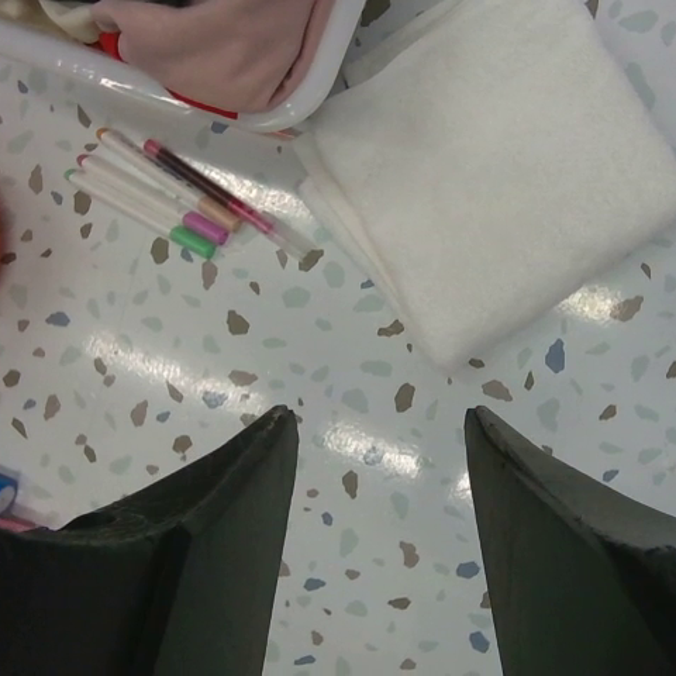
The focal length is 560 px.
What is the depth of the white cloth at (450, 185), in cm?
32.7
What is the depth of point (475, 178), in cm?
33.1
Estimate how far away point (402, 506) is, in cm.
38.1
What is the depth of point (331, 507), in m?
0.39
